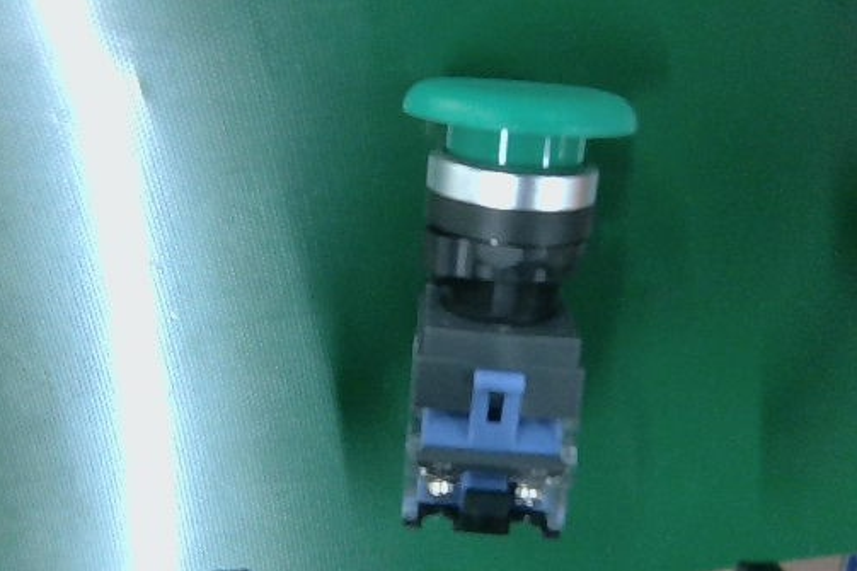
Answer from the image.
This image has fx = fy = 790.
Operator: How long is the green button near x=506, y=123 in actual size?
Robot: ~37mm
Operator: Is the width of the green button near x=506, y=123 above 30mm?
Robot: no
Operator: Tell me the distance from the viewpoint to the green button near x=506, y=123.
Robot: ~129mm
